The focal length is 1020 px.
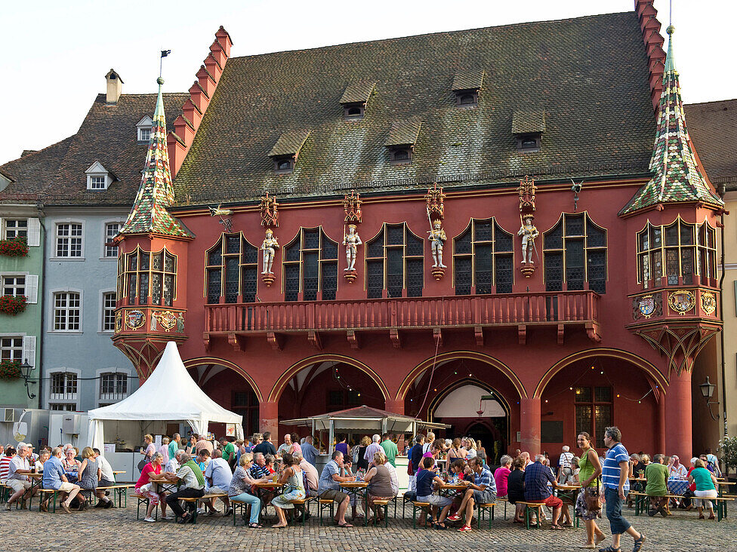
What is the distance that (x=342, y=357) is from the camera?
3047 centimetres

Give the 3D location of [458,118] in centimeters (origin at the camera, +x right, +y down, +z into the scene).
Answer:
(292, -512, 3296)

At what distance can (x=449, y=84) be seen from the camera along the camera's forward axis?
34.6 meters

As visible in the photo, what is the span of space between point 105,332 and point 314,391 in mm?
8280

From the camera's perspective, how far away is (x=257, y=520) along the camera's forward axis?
57.9ft

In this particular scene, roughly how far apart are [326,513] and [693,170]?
47.7ft

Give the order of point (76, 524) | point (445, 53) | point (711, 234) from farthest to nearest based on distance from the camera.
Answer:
point (445, 53)
point (711, 234)
point (76, 524)

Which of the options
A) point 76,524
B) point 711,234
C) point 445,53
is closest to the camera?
point 76,524

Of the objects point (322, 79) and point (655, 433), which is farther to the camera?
point (322, 79)

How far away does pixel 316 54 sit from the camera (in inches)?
1506

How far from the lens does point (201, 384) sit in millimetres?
33056

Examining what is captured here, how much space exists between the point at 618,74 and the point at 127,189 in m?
17.7

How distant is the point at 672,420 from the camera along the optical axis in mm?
27152

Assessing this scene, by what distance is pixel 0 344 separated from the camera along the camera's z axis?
119 ft

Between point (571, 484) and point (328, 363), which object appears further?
point (328, 363)

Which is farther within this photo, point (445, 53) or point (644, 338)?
point (445, 53)

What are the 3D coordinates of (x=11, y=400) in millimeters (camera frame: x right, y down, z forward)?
(-12489, 4374, 35681)

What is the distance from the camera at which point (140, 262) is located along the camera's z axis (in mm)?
31485

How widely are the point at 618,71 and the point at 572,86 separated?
1549mm

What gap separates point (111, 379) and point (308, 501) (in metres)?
19.6

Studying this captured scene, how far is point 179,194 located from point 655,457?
18660 mm

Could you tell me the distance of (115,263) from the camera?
120 ft

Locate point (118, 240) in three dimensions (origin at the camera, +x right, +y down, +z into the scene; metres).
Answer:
(-7.86, -1.13, 31.99)
